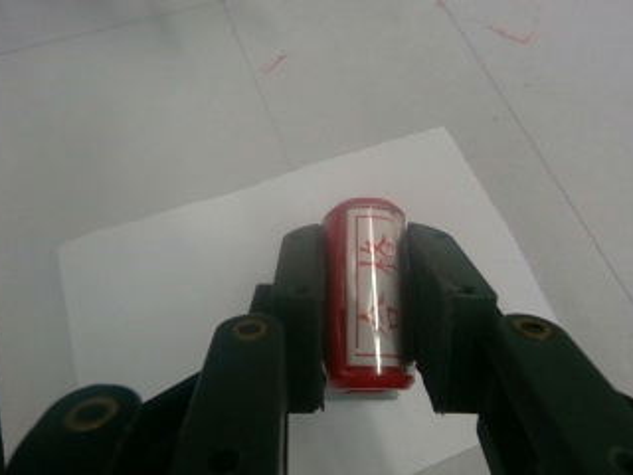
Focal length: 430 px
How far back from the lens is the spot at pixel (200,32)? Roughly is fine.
18 centimetres
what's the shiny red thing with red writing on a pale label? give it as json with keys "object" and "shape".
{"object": "small red item with a label, maybe a stamp", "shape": "cylinder"}
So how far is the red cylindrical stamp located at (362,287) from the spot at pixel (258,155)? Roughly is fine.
8 centimetres
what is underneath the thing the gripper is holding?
a white sheet of paper is under it.
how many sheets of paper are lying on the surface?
just one
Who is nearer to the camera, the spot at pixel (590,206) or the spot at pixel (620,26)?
The spot at pixel (590,206)
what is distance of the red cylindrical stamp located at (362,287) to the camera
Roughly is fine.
9 centimetres
